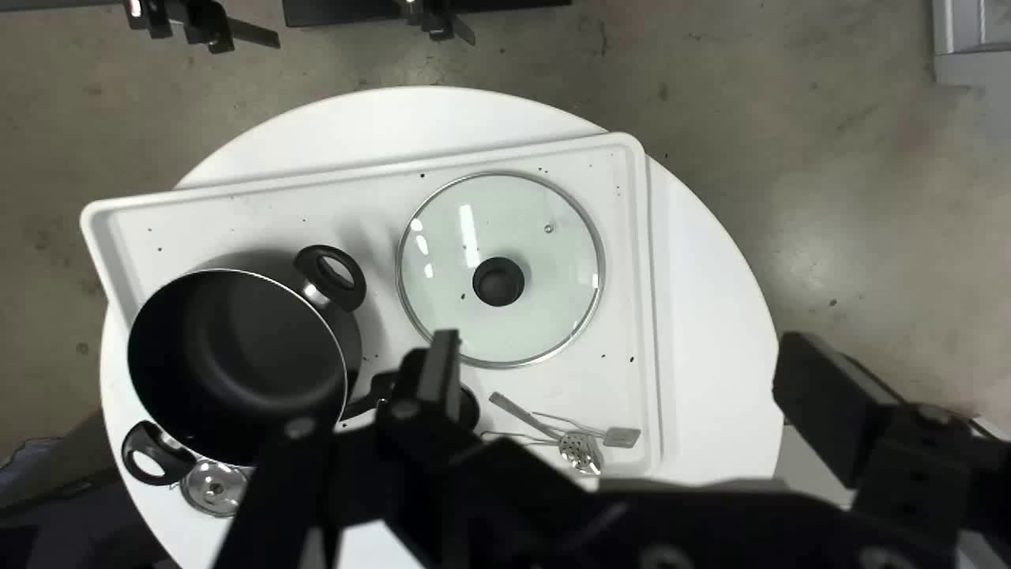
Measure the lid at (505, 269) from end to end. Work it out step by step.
Physical size ≈ 24.6 cm
Opposite edges: (397, 269), (603, 269)
Size in pixels = 603 - 397 = 206 px
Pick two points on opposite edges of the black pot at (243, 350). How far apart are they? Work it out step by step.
Physical size ≈ 25.9 cm
Opposite edges: (134, 386), (358, 333)
Size in pixels = √((358 - 134)² + (386 - 333)²) = 230 px
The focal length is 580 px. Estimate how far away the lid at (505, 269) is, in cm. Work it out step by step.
Distance from the camera = focal length × physical size / size in pixels = 580 × 24.6 / 206 = 69.3 cm
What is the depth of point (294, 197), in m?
0.68
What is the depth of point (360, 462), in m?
0.11
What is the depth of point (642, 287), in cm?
66.7
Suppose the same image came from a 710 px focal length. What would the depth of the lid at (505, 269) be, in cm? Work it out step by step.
Distance from the camera = focal length × physical size / size in pixels = 710 × 24.6 / 206 = 84.8 cm
